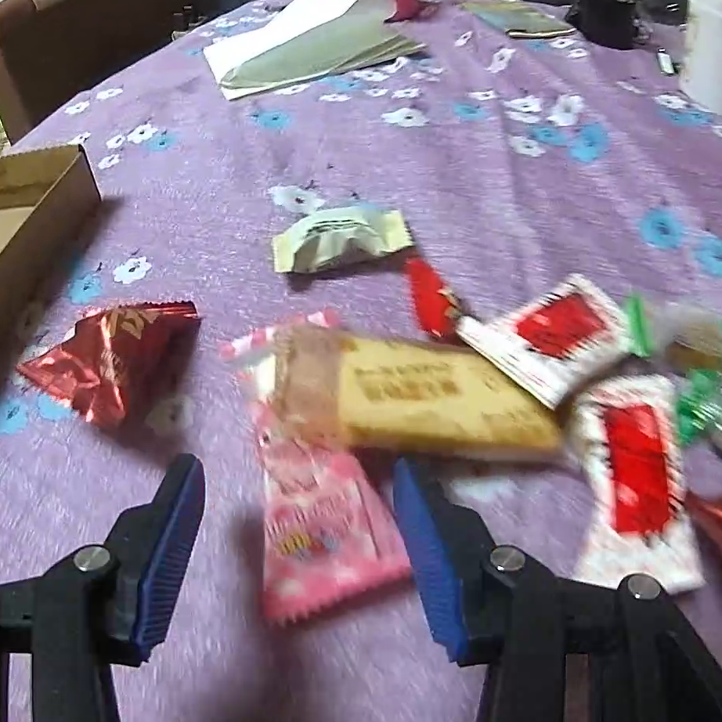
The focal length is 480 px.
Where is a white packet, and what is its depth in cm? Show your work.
Pixel: (342, 240)
Opposite edges: (271, 253), (405, 222)
Size in pixels = sqrt((405 - 271)^2 + (253 - 222)^2) = 138 px
Actual size: about 5.7 cm
Distance from the camera = focal length * actual size / size in pixels = 480 * 5.7 / 138 = 19.8 cm
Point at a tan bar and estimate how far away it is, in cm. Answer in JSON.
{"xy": [431, 402], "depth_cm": 12.7}
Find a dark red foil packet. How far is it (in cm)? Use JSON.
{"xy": [106, 363], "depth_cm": 14.3}
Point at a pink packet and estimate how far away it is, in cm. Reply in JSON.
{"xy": [323, 528], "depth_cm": 11.6}
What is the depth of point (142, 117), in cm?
34.2
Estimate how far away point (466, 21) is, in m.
0.355
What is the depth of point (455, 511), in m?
0.092
